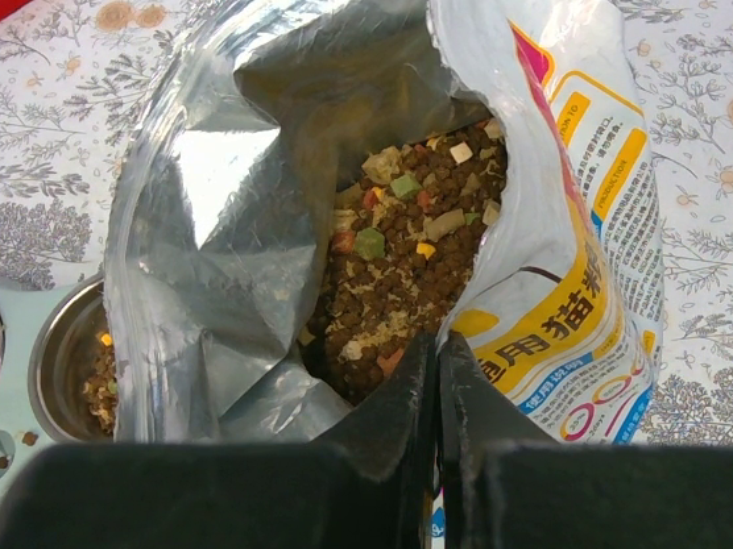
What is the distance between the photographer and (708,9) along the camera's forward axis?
47.3 centimetres

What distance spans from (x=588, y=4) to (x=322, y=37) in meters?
0.103

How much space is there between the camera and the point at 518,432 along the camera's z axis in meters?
0.081

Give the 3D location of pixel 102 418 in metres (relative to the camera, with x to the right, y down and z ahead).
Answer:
(-0.177, 0.098, 0.411)

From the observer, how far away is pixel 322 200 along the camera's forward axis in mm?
274

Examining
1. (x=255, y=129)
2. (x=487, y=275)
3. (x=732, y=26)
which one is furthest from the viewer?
(x=732, y=26)

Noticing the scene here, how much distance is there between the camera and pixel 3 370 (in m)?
0.424

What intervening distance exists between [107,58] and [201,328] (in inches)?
19.52

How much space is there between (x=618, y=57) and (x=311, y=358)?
0.190 meters

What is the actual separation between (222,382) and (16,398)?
0.287 meters

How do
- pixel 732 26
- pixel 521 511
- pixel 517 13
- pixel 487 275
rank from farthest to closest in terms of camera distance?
pixel 732 26, pixel 517 13, pixel 487 275, pixel 521 511

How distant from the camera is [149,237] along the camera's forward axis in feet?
0.671

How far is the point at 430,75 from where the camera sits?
26.5cm

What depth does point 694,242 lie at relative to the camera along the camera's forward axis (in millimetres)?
402

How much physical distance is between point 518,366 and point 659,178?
332 millimetres

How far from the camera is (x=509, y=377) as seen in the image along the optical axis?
0.573ft

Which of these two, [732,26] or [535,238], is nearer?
[535,238]

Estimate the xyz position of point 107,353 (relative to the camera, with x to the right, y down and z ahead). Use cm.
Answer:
(-18.9, 5.8, 44.7)

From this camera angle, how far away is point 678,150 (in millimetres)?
432

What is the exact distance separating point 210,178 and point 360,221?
11.2cm

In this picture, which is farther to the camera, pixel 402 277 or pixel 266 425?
pixel 402 277

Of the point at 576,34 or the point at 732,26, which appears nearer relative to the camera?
the point at 576,34

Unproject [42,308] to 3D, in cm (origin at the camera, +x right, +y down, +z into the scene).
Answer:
(-22.7, 2.4, 43.6)
